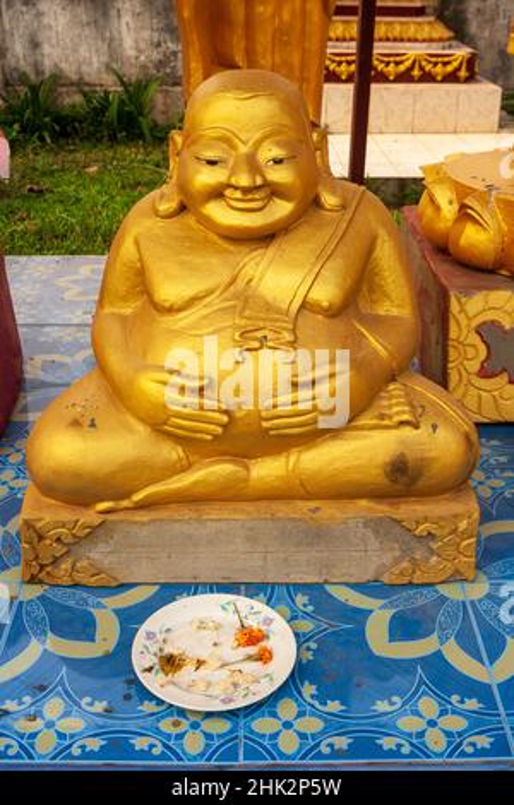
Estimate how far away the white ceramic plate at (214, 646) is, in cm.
213.2
